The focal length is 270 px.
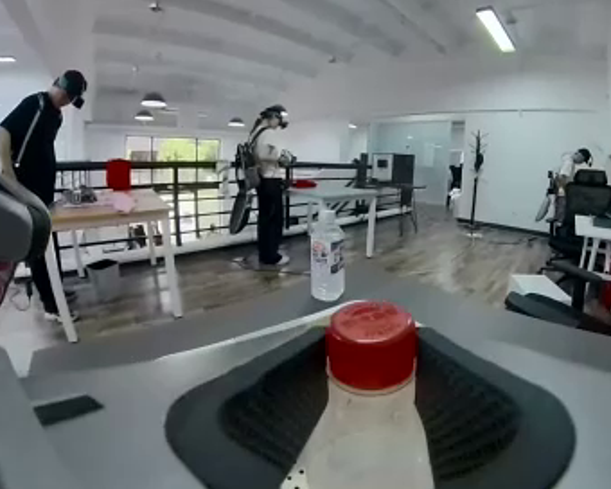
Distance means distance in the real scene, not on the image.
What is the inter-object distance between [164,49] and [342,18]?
3.573 metres

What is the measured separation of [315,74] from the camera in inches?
239.05

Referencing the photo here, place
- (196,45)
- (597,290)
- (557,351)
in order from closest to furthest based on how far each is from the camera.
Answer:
(557,351) → (597,290) → (196,45)

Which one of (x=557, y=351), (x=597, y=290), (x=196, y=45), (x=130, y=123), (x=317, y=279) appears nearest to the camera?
(x=557, y=351)

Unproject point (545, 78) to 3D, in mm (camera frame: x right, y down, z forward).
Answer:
(3706, -2556, 2651)

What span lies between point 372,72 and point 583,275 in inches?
235.17

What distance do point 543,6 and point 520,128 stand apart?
2058mm

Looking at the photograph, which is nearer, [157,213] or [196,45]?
[157,213]

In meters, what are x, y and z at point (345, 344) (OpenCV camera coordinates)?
(0.013, 0.035, 0.094)

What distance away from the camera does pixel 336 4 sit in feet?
10.575

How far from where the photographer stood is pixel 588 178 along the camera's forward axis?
1.736 metres

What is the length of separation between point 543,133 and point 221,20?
19.018 feet

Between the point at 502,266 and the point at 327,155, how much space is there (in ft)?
13.511

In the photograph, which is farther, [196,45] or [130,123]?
[130,123]

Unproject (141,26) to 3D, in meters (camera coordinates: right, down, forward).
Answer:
(-3.171, -3.607, 3.693)

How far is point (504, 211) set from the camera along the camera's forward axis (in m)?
3.810

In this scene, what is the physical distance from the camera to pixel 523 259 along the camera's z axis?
2.608 meters

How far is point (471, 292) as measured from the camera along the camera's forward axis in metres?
2.105

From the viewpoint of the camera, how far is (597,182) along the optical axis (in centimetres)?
166.5

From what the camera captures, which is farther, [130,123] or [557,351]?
[130,123]

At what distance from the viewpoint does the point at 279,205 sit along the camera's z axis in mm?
2880

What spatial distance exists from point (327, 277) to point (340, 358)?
51.0cm

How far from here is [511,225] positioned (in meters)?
3.759
